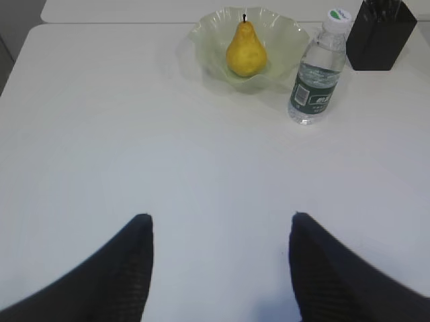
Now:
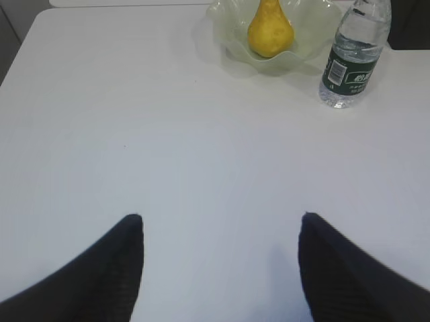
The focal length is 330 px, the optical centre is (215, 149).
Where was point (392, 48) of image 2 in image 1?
[354, 69]
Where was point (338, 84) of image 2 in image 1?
[303, 104]
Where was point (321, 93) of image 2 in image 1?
[289, 111]
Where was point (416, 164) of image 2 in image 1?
[368, 175]
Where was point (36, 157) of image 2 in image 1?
[35, 169]
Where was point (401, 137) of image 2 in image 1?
[356, 151]
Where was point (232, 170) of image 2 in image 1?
[211, 180]
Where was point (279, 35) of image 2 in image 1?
[253, 58]
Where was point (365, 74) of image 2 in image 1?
[325, 97]
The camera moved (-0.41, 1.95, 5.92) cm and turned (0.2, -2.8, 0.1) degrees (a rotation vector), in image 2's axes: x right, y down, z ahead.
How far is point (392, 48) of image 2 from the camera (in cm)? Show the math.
Same point in image 1: (354, 69)
Lens distortion: small
With the camera's turn undone = (354, 69) rotated by (-0.2, 2.8, -0.1) degrees = (373, 68)
Shift in y = 68 − 48 = 20 px
Pixels from centre = 68 − 149 = -81 px
Depth = (focal length × move down − pixels from centre × move ahead) / shift = (330 × 1.95 − (-81) × 5.92) / 20 = (643.5 − (-479.52)) / 20 = 1123.02 / 20 = 56.2 cm
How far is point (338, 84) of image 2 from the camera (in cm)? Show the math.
Same point in image 1: (303, 104)
Lens distortion: small
With the camera's turn undone = (303, 104) rotated by (-0.2, 2.8, -0.1) degrees = (320, 104)
Shift in y = 104 − 84 = 20 px
Pixels from centre = 104 − 149 = -45 px
Depth = (focal length × move down − pixels from centre × move ahead) / shift = (330 × 1.95 − (-45) × 5.92) / 20 = (643.5 − (-266.4)) / 20 = 909.9 / 20 = 45.5 cm
